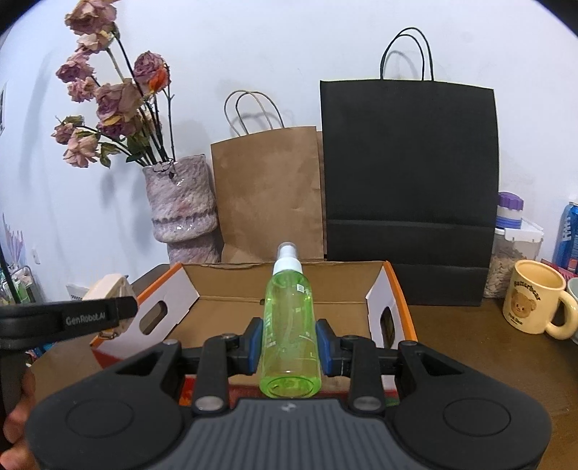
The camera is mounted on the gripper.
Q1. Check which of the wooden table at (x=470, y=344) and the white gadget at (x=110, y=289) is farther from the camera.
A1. wooden table

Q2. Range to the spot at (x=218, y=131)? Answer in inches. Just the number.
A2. 18.8

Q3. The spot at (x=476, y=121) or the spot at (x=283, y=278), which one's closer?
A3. spot at (x=283, y=278)

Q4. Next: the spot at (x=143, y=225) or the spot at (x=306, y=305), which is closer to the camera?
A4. spot at (x=306, y=305)

